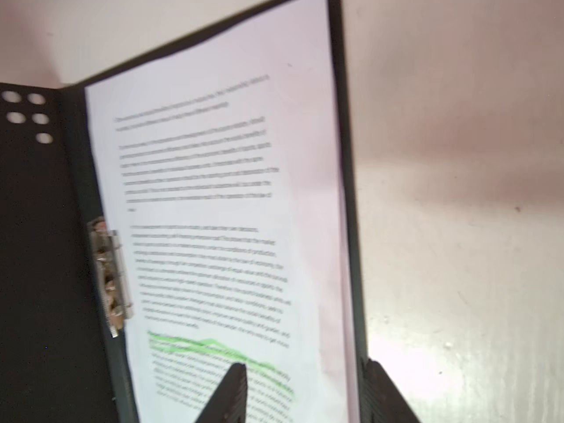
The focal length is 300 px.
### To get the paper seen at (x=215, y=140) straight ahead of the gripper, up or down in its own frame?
It's up in the gripper's frame.

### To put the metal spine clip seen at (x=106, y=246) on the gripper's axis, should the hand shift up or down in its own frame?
Move the gripper down.

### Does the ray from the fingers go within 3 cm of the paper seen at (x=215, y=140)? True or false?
false

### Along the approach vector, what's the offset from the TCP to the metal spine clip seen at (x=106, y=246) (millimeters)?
155 mm more.

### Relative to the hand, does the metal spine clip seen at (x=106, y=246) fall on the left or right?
Easy: left.

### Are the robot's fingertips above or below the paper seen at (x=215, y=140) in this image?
The robot's fingertips appear below the paper seen at (x=215, y=140) in the image.

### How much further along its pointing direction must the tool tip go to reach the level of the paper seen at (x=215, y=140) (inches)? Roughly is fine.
About 5 in.

